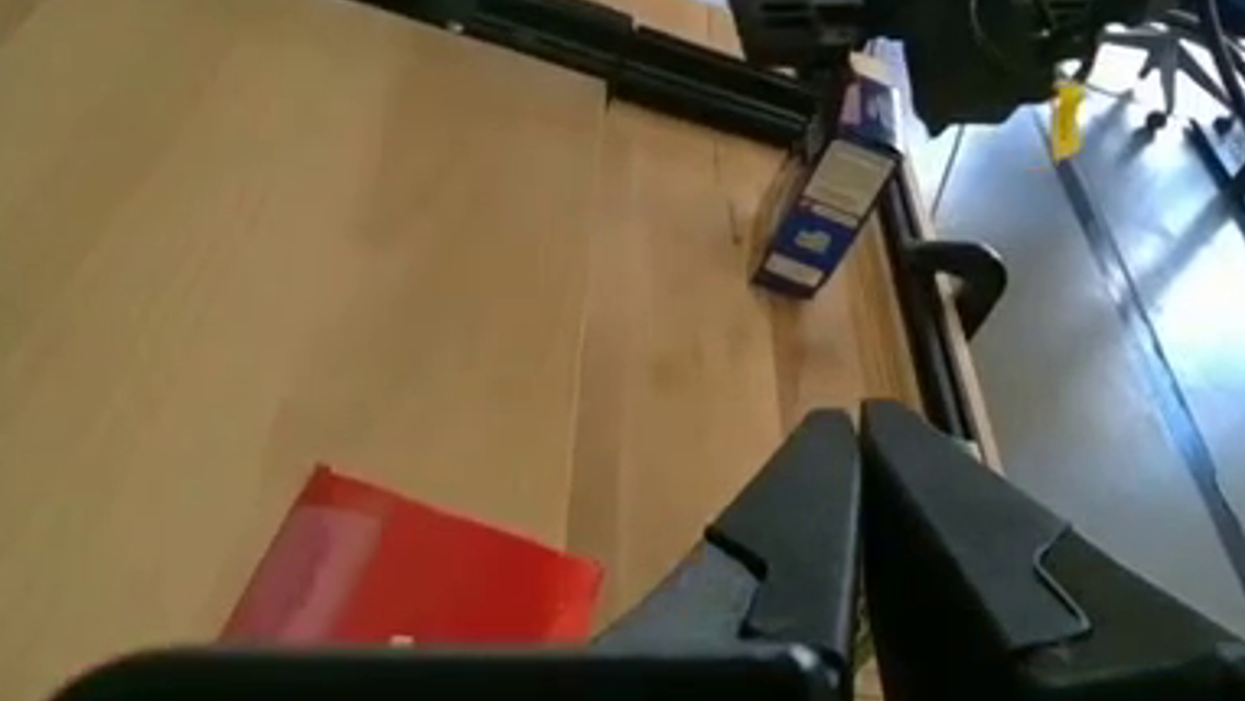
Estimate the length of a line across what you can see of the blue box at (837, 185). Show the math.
True span ≈ 5.9 cm
Opposite edges: (790, 155), (871, 208)
Apparent span = sqrt((871 - 790)^2 + (208 - 155)^2) = 97 px
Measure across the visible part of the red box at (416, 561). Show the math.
True span ≈ 4.2 cm
Opposite edges: (266, 553), (601, 571)
Apparent span = sqrt((601 - 266)^2 + (571 - 553)^2) = 335 px
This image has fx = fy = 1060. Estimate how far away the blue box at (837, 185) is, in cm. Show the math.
Depth = focal length * true span / apparent span = 1060 * 5.9 / 97 = 64.5 cm
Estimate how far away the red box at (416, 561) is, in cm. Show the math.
Depth = focal length * true span / apparent span = 1060 * 4.2 / 335 = 13.3 cm
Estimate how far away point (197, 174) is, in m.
0.33
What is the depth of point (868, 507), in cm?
8.5
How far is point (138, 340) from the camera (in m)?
0.28
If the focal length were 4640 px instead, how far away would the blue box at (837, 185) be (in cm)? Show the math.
Depth = focal length * true span / apparent span = 4640 * 5.9 / 97 = 282.2 cm
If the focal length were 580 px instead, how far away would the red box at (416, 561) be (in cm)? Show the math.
Depth = focal length * true span / apparent span = 580 * 4.2 / 335 = 7.3 cm
